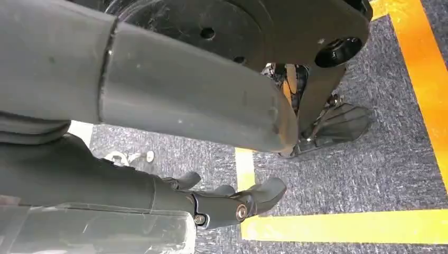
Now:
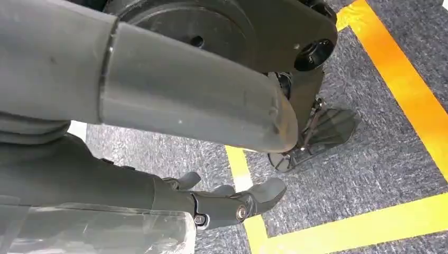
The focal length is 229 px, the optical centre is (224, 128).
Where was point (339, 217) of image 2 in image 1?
[331, 211]
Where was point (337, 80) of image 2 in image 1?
[360, 74]
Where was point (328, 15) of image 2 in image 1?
[363, 9]
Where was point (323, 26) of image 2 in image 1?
[354, 23]
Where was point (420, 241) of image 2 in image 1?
[405, 248]
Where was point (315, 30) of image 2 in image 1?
[345, 26]
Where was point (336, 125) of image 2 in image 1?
[349, 121]
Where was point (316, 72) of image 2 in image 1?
[337, 69]
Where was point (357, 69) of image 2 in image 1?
[386, 65]
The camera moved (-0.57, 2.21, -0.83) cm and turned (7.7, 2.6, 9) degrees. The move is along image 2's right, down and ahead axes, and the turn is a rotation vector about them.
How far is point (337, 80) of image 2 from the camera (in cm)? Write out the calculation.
In image 1: (360, 74)
Lens distortion: small
With the camera's turn undone = (360, 74) rotated by (-7.7, -2.6, -9) degrees = (336, 88)
Disparity in y = 88 - 80 = 8 px, too small to triangulate
Depth: about 66.0 cm
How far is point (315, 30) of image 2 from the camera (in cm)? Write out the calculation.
In image 1: (345, 26)
Lens distortion: small
With the camera's turn undone = (345, 26) rotated by (-7.7, -2.6, -9) degrees = (312, 47)
Disparity in y = 47 - 30 = 17 px
Pixels from centre = 47 - 128 = -81 px
Depth = (focal length * move down - pixels from centre * move ahead) / disparity = (229 * 2.21 - (-81) * (-0.83)) / 17 = (506.09 - 67.23) / 17 = 438.86 / 17 = 25.8 cm
